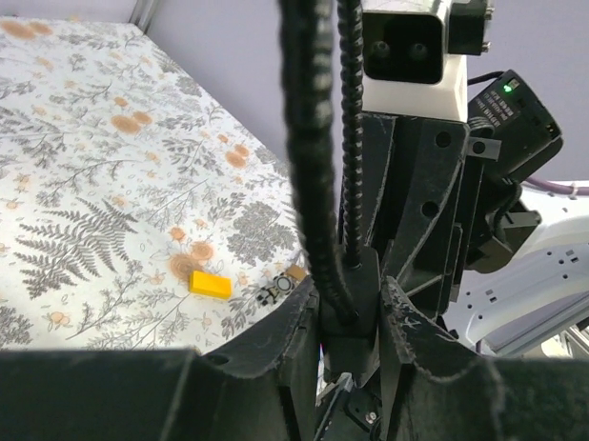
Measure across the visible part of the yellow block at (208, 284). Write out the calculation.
Real span ≈ 5.1 cm
Edges: (190, 280), (231, 289)
Span in the image = √((231 - 190)² + (289 - 280)²) = 42 px
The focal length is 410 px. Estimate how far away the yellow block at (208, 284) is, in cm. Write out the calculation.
Depth = focal length × real span / span in the image = 410 × 5.1 / 42 = 49.8 cm
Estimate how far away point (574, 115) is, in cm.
67.7
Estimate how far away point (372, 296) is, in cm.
12.7
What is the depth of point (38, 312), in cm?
37.7
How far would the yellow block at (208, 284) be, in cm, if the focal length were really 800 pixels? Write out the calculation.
Depth = focal length × real span / span in the image = 800 × 5.1 / 42 = 97.1 cm
